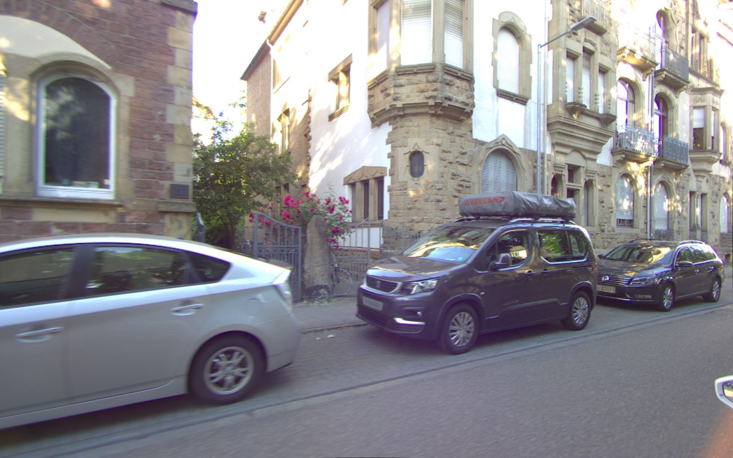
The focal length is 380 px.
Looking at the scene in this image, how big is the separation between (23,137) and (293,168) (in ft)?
35.8

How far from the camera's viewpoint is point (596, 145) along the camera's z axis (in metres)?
13.6

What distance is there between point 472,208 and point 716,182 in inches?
860

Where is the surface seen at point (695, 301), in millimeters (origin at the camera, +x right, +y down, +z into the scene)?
(7771, 1604, 8961)

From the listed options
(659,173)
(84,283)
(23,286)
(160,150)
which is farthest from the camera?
(659,173)

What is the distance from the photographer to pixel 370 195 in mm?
11112

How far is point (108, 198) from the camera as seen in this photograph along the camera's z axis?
6132mm

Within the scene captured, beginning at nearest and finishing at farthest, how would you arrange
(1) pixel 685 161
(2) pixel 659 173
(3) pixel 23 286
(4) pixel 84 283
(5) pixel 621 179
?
1. (4) pixel 84 283
2. (3) pixel 23 286
3. (5) pixel 621 179
4. (2) pixel 659 173
5. (1) pixel 685 161

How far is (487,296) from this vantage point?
5276 millimetres

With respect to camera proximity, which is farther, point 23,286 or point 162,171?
point 162,171

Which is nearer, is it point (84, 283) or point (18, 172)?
point (84, 283)

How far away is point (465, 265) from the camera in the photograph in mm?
5093

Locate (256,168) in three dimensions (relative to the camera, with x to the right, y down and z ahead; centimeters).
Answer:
(-450, -242, 1496)

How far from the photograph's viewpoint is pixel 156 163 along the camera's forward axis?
6.41m

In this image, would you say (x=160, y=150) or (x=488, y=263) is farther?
(x=160, y=150)

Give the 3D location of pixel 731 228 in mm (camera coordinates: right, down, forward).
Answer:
(20451, -182, 21207)

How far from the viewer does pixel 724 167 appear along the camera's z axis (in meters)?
21.0

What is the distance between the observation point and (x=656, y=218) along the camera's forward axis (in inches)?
674

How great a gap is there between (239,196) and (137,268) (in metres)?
11.3

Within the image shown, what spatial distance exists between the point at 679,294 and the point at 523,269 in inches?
286

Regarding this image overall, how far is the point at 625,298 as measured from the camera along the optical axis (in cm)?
826

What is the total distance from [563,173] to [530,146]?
6.36ft

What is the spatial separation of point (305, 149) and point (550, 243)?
11073mm
